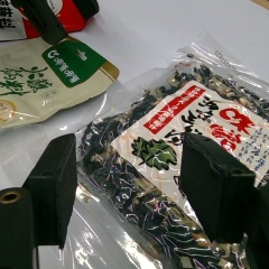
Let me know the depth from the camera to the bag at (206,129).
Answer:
0.212m
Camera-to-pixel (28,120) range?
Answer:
0.215m
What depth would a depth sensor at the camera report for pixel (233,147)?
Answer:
0.204m
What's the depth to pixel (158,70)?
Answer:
0.263m
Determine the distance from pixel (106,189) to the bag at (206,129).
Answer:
0.099m
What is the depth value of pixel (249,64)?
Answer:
0.302m
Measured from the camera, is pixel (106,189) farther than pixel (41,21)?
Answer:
no
